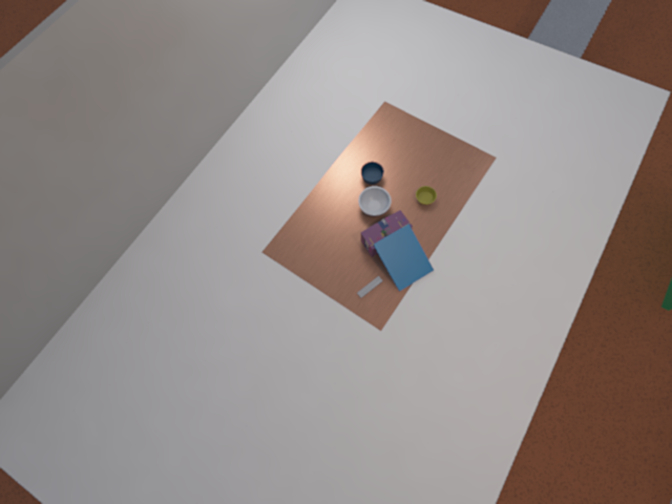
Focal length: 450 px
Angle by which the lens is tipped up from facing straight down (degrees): 23 deg
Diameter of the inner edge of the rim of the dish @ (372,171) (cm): 6 centimetres
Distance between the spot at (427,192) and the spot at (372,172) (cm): 17 centimetres
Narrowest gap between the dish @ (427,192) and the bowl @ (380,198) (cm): 7 centimetres
